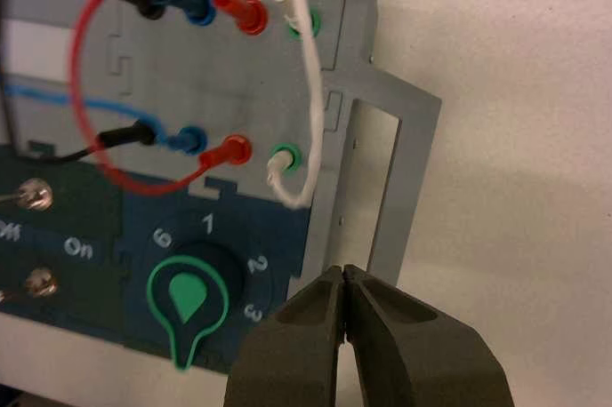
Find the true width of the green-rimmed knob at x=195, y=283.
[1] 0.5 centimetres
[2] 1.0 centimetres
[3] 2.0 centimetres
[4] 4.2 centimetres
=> 4
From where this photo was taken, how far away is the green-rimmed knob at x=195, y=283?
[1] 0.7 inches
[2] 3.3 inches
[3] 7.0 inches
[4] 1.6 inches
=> 3
